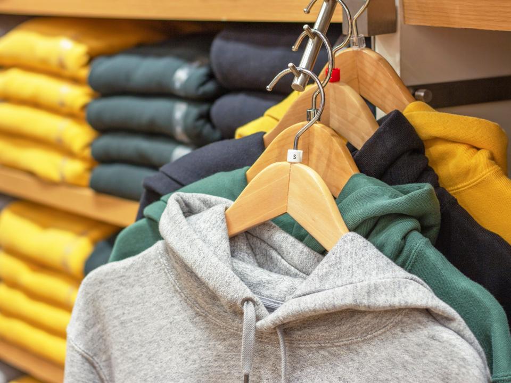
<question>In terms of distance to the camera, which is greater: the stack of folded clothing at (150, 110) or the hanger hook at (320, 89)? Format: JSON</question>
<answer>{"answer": "stack of folded clothing"}</answer>
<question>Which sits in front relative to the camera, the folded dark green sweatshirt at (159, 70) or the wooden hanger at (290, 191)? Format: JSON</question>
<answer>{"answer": "wooden hanger"}</answer>
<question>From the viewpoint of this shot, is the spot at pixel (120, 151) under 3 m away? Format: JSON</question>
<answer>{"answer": true}</answer>
